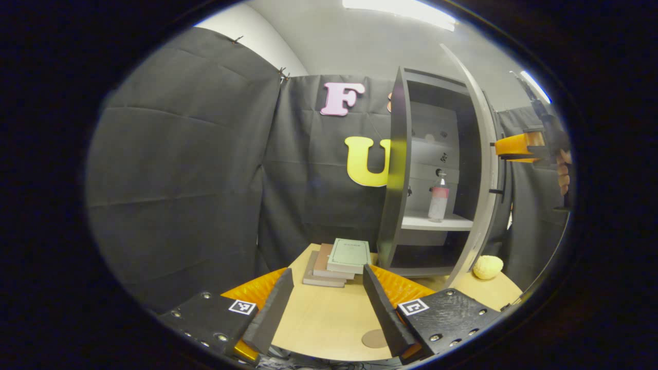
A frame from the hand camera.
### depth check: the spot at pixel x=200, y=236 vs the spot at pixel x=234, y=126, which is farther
The spot at pixel x=234, y=126

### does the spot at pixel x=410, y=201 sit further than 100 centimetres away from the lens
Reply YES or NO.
NO

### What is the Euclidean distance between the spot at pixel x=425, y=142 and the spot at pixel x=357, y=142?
40.4 centimetres

